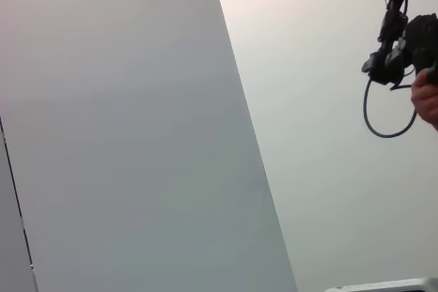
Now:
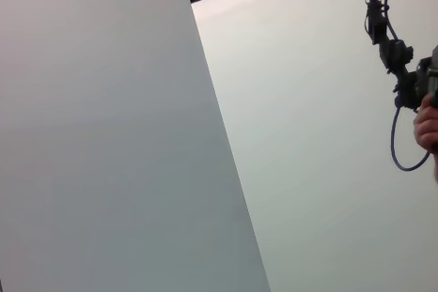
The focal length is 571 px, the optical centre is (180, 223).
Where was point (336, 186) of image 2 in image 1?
[359, 154]
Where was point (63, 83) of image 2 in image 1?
[86, 55]
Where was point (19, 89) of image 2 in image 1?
[43, 62]
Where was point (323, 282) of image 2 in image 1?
[344, 250]
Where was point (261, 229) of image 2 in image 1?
[283, 198]
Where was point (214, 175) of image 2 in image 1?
[234, 145]
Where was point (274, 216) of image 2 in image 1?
[296, 184]
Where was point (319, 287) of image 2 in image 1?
[340, 255]
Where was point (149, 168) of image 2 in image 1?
[170, 139]
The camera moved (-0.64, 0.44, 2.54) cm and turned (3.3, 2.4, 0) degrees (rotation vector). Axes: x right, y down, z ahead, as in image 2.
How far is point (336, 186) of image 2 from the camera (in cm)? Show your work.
Match in image 1: (359, 154)
Lens distortion: small
Without the rotation = (359, 154) rotated by (-3.3, -2.4, 0) degrees = (332, 188)
Shift in x = 332 - 336 = -4 px, too small to triangulate
Estimated depth ~ 176.8 cm
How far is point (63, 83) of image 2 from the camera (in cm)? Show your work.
Match in image 1: (86, 55)
Lens distortion: small
Without the rotation = (86, 55) rotated by (-3.3, -2.4, 0) degrees = (63, 89)
Shift in y = 89 - 83 = 6 px, too small to triangulate
Estimated depth ~ 87.6 cm
